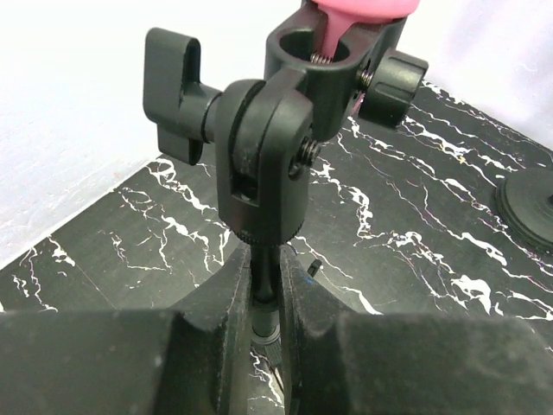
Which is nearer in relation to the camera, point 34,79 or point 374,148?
point 34,79

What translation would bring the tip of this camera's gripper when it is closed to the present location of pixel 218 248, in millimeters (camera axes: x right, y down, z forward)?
(-50, 20, 191)

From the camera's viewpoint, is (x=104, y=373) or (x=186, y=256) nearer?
(x=104, y=373)

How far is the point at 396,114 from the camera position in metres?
0.082

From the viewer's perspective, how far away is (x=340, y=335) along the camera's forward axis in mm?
40

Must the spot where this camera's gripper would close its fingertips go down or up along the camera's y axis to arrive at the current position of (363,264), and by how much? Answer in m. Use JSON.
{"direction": "down", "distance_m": 0.037}

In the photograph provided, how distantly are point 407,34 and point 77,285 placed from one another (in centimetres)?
55.2

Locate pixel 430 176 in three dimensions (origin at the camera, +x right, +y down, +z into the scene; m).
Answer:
(0.195, -0.041, 0.410)

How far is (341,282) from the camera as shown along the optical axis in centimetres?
33.4

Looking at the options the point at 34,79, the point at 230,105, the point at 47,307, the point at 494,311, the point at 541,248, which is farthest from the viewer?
the point at 541,248

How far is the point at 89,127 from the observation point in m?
0.302

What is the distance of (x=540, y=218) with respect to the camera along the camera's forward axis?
0.372m

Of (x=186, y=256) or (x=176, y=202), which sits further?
(x=176, y=202)

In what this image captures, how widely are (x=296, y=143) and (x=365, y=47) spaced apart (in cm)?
3.3

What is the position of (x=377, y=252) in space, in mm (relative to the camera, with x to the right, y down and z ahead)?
(112, 44, 354)

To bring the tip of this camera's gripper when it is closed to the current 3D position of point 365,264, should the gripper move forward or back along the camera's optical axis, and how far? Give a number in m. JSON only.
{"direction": "forward", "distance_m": 0.196}

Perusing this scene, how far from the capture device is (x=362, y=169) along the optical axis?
40.7 centimetres

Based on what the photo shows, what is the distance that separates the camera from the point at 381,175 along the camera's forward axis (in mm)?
405

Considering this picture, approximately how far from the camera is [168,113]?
8.2 centimetres

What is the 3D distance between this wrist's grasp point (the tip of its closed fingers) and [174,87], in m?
0.088

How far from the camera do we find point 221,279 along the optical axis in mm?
100

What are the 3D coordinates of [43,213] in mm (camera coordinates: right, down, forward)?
(-214, 3, 316)

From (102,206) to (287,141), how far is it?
341mm

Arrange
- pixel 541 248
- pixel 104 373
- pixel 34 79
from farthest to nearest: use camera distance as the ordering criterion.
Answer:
pixel 541 248
pixel 34 79
pixel 104 373

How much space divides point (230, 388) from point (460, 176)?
43.2 centimetres

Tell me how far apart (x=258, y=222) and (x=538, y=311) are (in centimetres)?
38.4

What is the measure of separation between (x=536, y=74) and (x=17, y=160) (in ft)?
1.921
